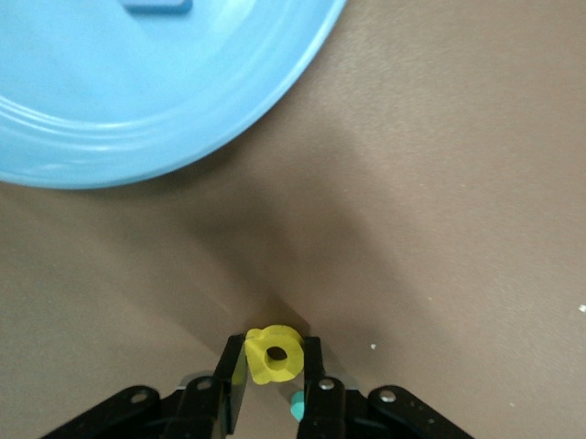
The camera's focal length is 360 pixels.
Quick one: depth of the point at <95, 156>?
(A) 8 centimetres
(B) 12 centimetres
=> B
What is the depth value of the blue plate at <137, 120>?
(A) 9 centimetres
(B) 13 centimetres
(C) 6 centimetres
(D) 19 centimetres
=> B
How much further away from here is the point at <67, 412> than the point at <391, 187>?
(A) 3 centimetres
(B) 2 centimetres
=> A
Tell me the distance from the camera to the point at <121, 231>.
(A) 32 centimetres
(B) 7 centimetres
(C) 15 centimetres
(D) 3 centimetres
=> C
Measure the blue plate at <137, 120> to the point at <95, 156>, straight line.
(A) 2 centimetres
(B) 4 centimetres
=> A
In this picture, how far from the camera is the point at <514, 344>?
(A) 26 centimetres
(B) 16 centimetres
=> B
